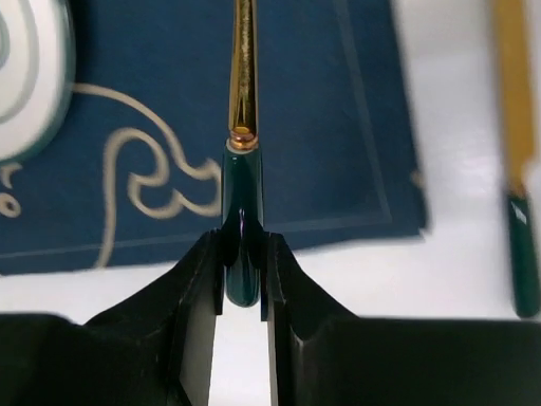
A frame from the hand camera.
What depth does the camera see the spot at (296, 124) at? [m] About 0.212 m.
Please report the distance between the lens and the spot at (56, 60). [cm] Estimated at 20.9 cm.
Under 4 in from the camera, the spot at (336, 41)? no
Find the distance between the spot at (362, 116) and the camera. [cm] I'd say 20.3 cm.
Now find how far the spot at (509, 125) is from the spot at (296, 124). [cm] They're about 9.9 cm apart.
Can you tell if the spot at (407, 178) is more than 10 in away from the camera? no
